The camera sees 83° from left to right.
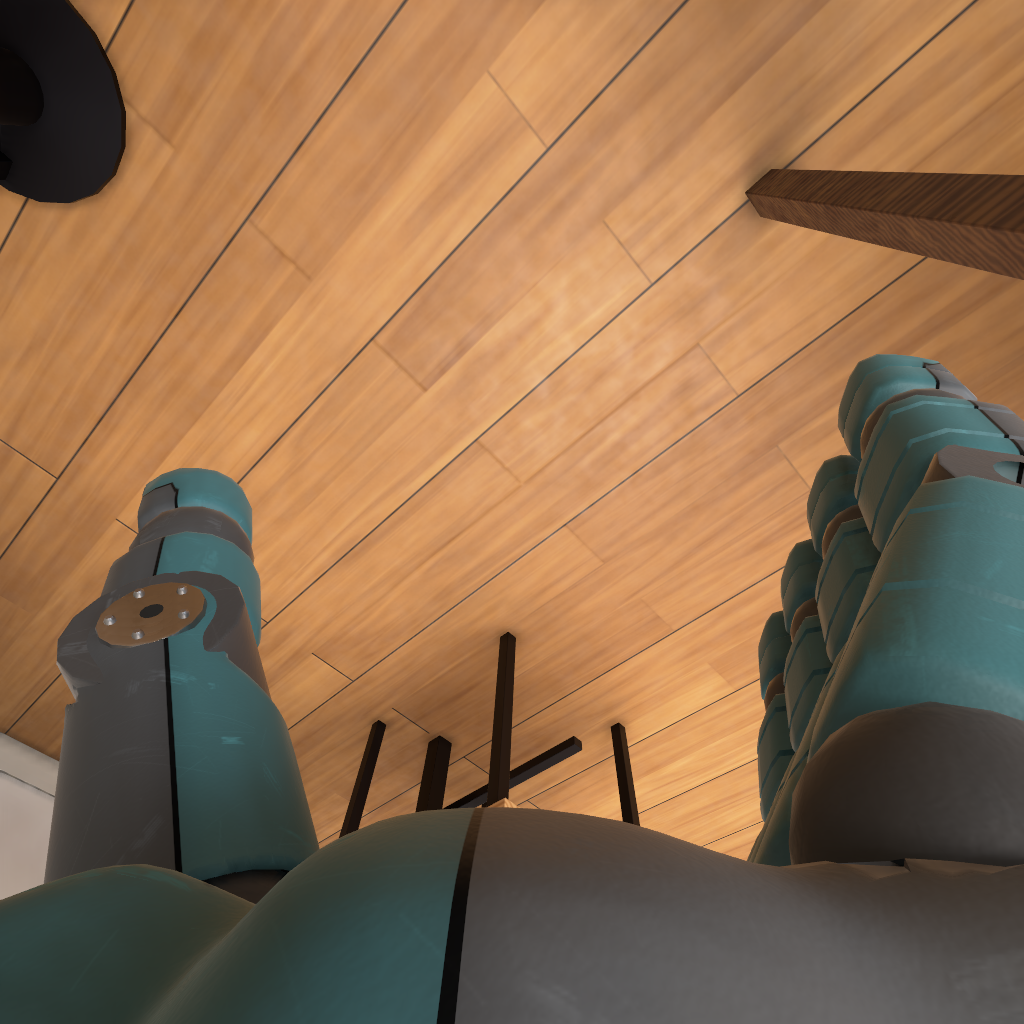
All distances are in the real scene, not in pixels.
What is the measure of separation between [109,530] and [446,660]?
859 mm

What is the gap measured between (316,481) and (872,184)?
1073mm

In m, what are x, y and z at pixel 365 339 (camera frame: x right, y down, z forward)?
(-0.278, -0.327, 1.099)

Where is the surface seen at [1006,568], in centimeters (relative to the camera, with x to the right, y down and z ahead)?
(5.3, 0.6, 6.2)

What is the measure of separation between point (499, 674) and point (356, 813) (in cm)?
51.0

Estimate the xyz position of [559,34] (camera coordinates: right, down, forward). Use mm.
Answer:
(70, -705, 856)

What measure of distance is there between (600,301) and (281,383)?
2.095 ft

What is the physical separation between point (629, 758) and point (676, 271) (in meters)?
1.202

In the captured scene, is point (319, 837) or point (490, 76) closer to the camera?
point (490, 76)

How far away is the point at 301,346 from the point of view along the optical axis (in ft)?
3.645

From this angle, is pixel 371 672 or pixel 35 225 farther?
pixel 371 672

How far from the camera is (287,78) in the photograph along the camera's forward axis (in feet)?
2.940

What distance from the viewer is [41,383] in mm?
1170

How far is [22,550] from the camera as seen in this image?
1392 millimetres

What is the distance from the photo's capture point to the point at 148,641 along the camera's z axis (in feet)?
0.337

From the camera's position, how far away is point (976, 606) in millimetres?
57

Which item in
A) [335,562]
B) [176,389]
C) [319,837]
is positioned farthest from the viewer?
[319,837]

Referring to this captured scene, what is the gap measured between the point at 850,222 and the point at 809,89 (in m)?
0.391

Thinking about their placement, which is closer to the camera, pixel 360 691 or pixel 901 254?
pixel 901 254

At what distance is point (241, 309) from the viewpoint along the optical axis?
1079 mm

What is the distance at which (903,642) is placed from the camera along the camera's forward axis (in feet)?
0.179

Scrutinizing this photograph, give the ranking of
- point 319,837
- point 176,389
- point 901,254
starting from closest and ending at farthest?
point 901,254 → point 176,389 → point 319,837

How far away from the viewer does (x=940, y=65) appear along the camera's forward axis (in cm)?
85.8
